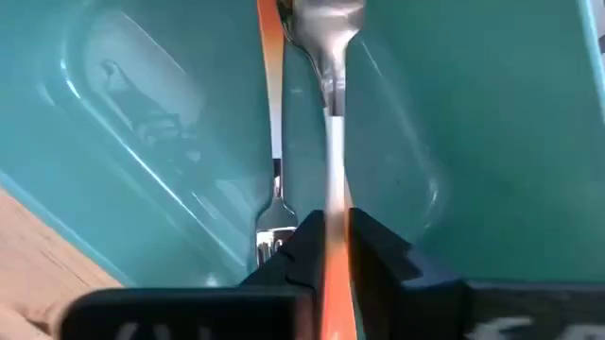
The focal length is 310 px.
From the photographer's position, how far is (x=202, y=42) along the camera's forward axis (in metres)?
0.125

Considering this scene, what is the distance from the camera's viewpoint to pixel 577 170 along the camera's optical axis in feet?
0.357

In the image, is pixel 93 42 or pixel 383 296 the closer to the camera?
pixel 383 296

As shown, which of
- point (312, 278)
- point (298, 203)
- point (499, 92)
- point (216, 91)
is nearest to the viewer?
point (312, 278)

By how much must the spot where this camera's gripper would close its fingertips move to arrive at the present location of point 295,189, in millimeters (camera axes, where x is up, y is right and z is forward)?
(10, -17, 43)

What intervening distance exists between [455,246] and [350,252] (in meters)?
0.093

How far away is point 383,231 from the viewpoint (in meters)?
0.085

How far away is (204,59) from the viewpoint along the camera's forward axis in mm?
127

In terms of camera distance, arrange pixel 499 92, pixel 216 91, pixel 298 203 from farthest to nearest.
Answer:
pixel 298 203, pixel 216 91, pixel 499 92

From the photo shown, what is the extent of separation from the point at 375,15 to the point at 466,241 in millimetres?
121

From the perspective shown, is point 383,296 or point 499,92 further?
point 499,92

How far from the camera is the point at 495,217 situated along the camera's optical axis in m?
0.149

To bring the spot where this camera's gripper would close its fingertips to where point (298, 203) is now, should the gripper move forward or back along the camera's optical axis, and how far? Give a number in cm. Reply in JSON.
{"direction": "forward", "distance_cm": 4.5}

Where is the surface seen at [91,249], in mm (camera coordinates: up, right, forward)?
(-36, -99, 138)

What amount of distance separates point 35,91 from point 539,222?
0.211 meters

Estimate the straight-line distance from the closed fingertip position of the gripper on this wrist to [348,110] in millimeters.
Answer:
60

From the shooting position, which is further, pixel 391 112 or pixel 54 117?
pixel 391 112

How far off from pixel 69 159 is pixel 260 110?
82 millimetres

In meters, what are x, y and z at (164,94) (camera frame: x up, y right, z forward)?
(0.032, -0.060, 0.127)

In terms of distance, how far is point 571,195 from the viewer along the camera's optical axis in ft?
0.378

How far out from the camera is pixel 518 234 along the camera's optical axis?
139mm

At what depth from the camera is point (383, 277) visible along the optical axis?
2.78 inches

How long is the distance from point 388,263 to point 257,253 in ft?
0.334

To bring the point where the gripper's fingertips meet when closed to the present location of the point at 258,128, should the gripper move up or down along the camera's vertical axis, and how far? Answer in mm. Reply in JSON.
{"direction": "up", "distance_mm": 38}

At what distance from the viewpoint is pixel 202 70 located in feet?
0.421

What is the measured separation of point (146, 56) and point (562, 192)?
0.172 metres

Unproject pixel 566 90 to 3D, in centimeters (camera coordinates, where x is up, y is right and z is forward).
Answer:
(2.5, 8.0, 9.4)
